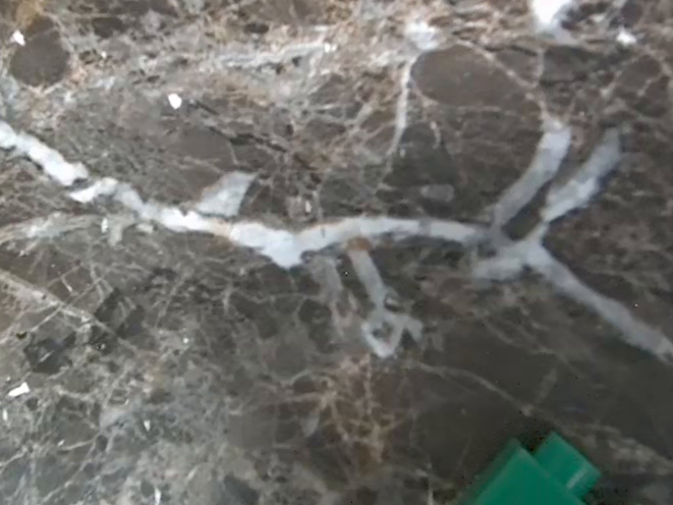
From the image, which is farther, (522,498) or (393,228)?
(393,228)

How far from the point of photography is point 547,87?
5.63 inches

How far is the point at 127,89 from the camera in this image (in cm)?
15.4

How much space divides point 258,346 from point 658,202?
0.262ft

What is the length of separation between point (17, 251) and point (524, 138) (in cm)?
11.4

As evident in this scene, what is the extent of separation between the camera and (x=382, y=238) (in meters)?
0.14

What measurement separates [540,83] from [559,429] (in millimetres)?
61

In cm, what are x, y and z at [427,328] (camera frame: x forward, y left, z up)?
(14.1, -1.6, -1.4)

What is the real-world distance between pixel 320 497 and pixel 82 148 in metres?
0.09

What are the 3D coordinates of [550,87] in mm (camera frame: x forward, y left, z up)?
(143, -40, 30)

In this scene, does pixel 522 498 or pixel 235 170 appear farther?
pixel 235 170

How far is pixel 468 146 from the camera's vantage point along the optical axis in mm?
144

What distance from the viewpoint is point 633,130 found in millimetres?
140

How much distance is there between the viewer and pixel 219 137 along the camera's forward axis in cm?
15.0

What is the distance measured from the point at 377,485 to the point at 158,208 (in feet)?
0.23

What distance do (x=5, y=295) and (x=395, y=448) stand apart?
0.308 feet

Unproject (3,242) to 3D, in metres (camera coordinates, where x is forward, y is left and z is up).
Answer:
(0.154, 0.081, 0.002)

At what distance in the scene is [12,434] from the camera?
0.489ft

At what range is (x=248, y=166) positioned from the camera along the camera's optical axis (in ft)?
0.49

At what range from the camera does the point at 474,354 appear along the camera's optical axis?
0.14 metres
